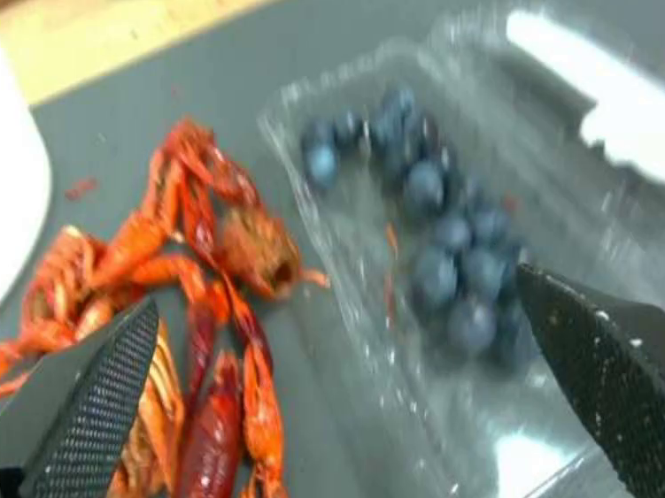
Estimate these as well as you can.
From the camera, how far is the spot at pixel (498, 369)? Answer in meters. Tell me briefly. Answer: About 0.192 metres from the camera.
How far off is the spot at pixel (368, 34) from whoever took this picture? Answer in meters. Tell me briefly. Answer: Maybe 0.325 metres.
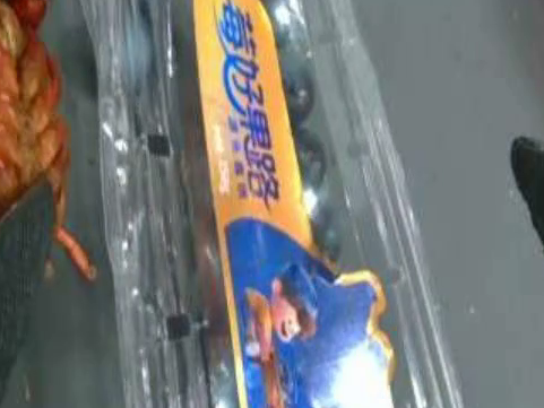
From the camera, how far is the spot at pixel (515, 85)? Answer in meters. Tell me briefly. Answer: About 0.344 metres from the camera.
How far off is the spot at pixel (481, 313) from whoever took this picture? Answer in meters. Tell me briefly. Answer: Maybe 0.261 metres.
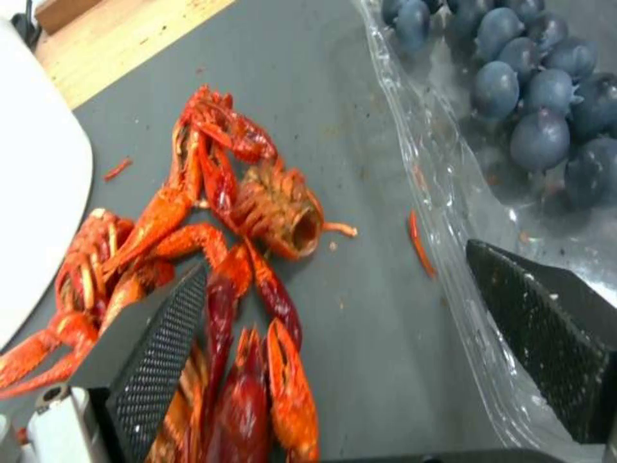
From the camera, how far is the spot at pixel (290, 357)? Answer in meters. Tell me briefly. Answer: About 0.114 metres from the camera.
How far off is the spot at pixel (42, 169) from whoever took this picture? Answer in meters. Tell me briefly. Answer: Maybe 0.180 metres.
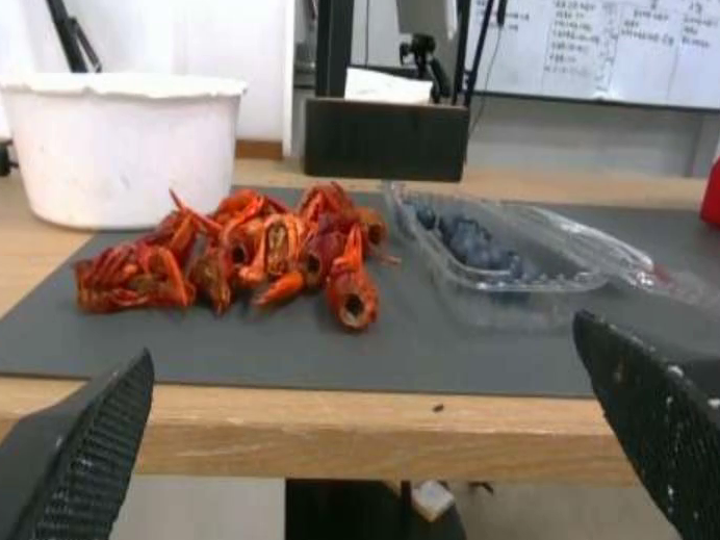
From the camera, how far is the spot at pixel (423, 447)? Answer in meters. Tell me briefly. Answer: About 0.232 metres from the camera.
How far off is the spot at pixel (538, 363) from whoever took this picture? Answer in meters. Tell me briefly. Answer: Maybe 0.288 metres.
